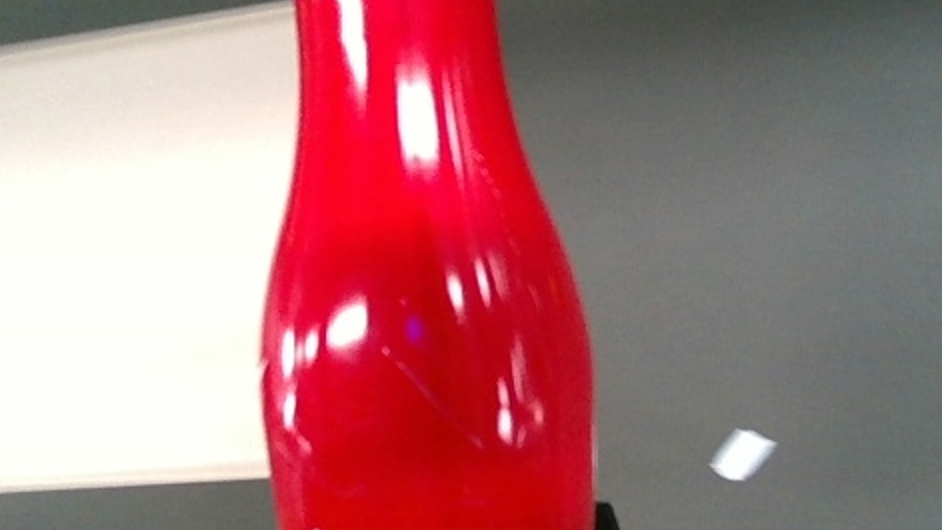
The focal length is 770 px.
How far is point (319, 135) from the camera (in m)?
0.092
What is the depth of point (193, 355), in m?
0.459
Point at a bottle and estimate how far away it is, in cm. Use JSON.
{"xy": [427, 335], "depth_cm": 8.9}
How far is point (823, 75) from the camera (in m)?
0.388
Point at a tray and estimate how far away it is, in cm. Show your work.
Location: (67, 275)
Edge pixels: (67, 36), (93, 486)
Size in the image = √((93 − 67)² + (486 − 36)²) = 451 px
Real size ≈ 27.4 cm
Distance from the camera = focal length × real size ÷ size in the image = 770 × 27.4 ÷ 451 = 46.8 cm
